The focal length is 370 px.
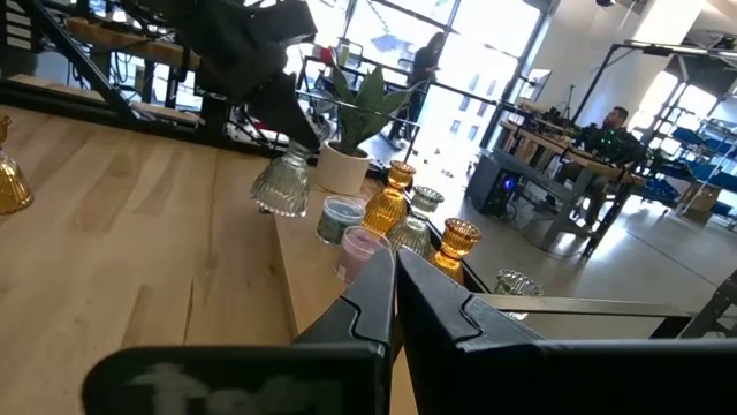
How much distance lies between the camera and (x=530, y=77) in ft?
14.271

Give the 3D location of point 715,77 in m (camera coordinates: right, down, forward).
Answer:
(3.652, -1.341, 3.869)

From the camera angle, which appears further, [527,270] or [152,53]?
[527,270]

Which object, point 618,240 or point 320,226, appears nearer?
point 320,226

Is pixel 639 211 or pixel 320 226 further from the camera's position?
pixel 639 211

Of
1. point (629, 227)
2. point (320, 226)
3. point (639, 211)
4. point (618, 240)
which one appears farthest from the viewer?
point (639, 211)

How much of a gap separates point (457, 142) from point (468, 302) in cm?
474.0

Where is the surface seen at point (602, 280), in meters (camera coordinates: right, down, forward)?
(1.830, 0.571, 2.866)

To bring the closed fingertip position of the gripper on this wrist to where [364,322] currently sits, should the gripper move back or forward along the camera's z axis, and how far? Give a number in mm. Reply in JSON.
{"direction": "back", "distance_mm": 44}

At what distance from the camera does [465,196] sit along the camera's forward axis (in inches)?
149.68

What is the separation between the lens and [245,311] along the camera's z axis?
0.368 meters

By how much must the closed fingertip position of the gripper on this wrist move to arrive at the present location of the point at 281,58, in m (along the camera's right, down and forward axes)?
(-0.085, -0.150, 0.223)

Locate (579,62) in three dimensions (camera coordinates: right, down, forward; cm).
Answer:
(245.0, -164.3, 424.6)

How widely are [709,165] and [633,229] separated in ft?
3.205

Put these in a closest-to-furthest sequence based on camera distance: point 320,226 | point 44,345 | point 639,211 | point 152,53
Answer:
1. point 44,345
2. point 320,226
3. point 152,53
4. point 639,211

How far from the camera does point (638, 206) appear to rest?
5.292 meters

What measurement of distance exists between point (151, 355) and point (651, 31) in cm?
544.8

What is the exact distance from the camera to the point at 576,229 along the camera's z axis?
10.551 feet

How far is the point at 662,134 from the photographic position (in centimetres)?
404.2

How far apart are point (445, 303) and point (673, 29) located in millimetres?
5454

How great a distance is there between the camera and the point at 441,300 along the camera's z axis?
0.243 feet

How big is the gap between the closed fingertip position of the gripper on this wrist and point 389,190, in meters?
0.415

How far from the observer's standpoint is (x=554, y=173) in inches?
130.75

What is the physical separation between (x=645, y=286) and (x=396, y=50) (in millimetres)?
3316

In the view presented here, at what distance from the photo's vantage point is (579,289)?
103.97 inches

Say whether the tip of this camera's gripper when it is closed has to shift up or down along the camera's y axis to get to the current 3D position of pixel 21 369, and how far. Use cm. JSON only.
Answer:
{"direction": "down", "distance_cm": 9.3}

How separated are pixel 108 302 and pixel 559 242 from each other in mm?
3612
